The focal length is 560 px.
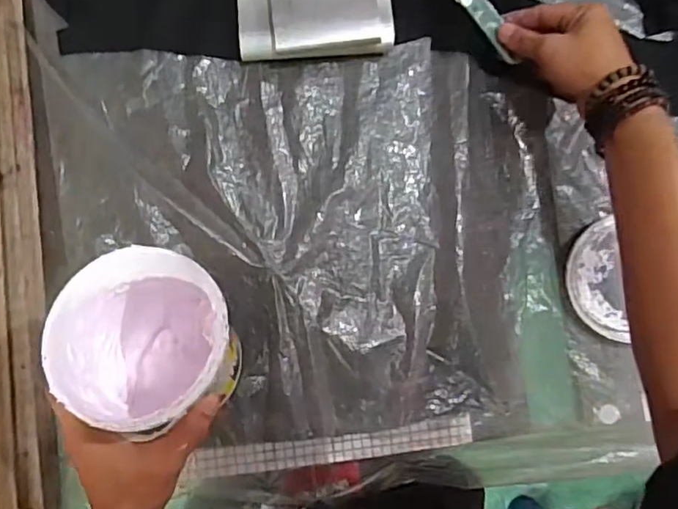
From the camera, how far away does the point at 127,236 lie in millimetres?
563

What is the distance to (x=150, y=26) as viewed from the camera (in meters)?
0.564

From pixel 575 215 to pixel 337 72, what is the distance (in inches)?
11.29

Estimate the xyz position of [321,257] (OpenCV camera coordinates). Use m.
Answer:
(-0.018, 0.002, 0.574)

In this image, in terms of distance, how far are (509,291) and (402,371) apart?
0.449 feet

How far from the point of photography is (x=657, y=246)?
0.411 meters

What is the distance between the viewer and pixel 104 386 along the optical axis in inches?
17.69

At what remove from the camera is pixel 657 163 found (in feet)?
1.390

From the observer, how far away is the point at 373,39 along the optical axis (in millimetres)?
533

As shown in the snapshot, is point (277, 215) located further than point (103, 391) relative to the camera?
Yes

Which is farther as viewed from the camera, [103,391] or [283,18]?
[283,18]

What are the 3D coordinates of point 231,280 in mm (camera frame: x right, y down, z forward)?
(-111, 26, 575)

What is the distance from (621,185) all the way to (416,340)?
0.240m

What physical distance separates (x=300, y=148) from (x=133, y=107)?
174 millimetres

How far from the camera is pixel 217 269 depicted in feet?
1.875

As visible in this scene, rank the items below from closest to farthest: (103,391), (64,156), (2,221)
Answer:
(103,391) → (2,221) → (64,156)

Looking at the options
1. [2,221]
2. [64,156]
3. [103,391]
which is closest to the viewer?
[103,391]

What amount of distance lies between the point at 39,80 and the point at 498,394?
0.567 meters

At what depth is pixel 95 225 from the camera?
1.847ft

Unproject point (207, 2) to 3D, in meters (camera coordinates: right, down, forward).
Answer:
(-0.135, -0.257, 0.561)

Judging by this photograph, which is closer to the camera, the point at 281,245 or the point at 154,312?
the point at 154,312

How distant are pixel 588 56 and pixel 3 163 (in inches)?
21.04

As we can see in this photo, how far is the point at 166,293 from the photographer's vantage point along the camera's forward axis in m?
0.501
